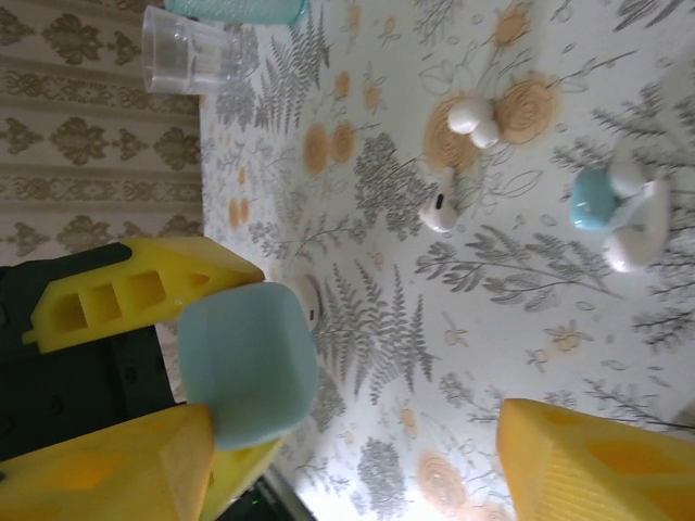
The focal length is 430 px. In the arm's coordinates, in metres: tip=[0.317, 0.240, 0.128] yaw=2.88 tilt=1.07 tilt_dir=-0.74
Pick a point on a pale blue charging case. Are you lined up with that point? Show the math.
Pale blue charging case: pixel (245, 369)
Going straight down, the gripper lands at: (622, 349)
Gap right in the image ≈ -0.018 m
Gap up in the image ≈ 0.011 m, after correcting for the viewing angle (in raw pixels, the point is below the landing spot)
Image right, in the arm's axes = (cos(yaw), sin(yaw)) = (cos(2.88), sin(2.88)) = (-0.966, 0.259)
Image up, in the arm's axes = (-sin(yaw), cos(yaw)) = (-0.259, -0.966)
Move = gap right × image right + gap up × image up = -0.018 × (-0.966, 0.259) + 0.011 × (-0.259, -0.966) = (0.015, -0.015) m
Target = tip + move = (0.317, 0.240) + (0.015, -0.015) = (0.332, 0.225) m
Length of the move = √(0.015² + (-0.015)²) = 0.021 m
Lined up (within 0.02 m)? 0.021 ≥ 0.02, so no
